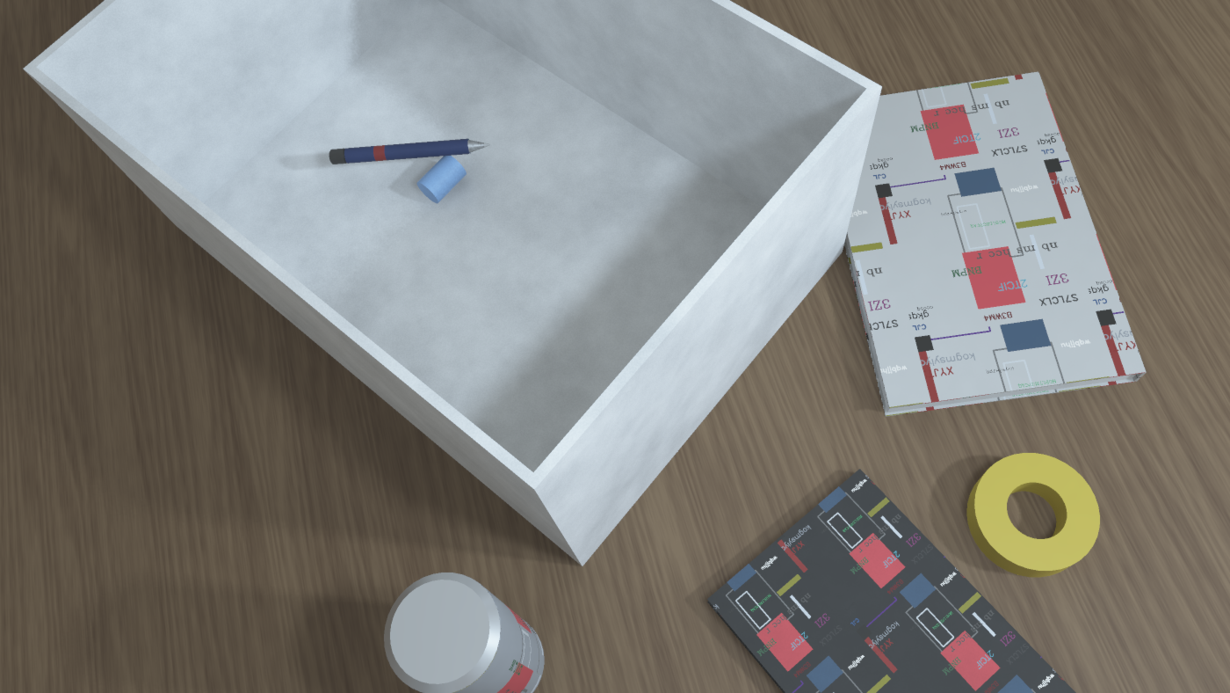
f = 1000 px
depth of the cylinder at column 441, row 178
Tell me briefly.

In camera coordinates, the cylinder at column 441, row 178 has a depth of 67.6 cm.

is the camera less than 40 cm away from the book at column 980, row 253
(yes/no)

No

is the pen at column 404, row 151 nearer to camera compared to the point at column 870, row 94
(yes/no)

No

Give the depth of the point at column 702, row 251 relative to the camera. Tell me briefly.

The estimated depth of the point at column 702, row 251 from the camera is 65.6 cm.

